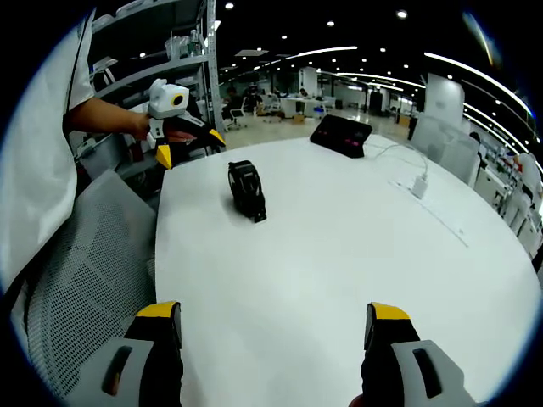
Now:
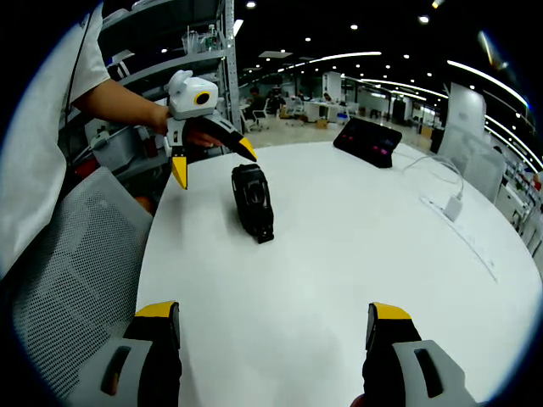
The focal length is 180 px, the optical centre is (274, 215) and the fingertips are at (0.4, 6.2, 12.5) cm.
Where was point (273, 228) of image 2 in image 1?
[266, 210]
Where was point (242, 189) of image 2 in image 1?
[239, 180]
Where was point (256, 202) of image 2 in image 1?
[252, 189]
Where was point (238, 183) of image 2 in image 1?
[235, 175]
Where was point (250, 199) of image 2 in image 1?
[247, 187]
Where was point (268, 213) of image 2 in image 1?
[260, 198]
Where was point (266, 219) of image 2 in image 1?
[259, 203]
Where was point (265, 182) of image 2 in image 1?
[257, 174]
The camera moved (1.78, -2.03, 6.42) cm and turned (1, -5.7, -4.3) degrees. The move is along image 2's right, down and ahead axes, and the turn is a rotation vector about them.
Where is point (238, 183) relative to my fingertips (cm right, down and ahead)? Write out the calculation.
In image 1: (235, 175)
Lens distortion: small
Corrected for the turn = (235, 175) rotated by (-1, 5.7, 4.3) degrees = (256, 177)
Parallax in x = 256 - 238 = 18 px
Pixels from centre = 256 - 274 = -18 px
Depth = (focal length * move right - pixels from centre * move ahead) / parallax = (180 * 1.78 - (-18) * 6.42) / 18 = (320.4 - (-115.56)) / 18 = 435.96 / 18 = 24.2 cm
Right of the camera = (x - centre x) * depth / focal length = (238 - 274) * 24.2 / 180 = -4.8 cm
Down from the camera = (y - centre y) * depth / focal length = (183 - 215) * 24.2 / 180 = -4.3 cm
Offset = (right, down, depth) - fingertips = (-4.8, -4.3, 24.2) - (0.4, 6.2, 12.5) = (-5.2, -10.5, 11.7) cm
Between the fingers? no
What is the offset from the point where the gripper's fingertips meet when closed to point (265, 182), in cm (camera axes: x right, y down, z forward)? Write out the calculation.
In image 1: (257, 174)
Lens distortion: too large to triangulate
Estimated depth ≈ 24.9 cm
Right of the camera = (x - centre x) * depth / focal length = (265 - 274) * 24.9 / 180 = -1.2 cm
Down from the camera = (y - centre y) * depth / focal length = (182 - 215) * 24.9 / 180 = -4.6 cm
Offset = (right, down, depth) - fingertips = (-1.2, -4.6, 24.9) - (0.4, 6.2, 12.5) = (-1.6, -10.8, 12.4) cm
Between the fingers? no
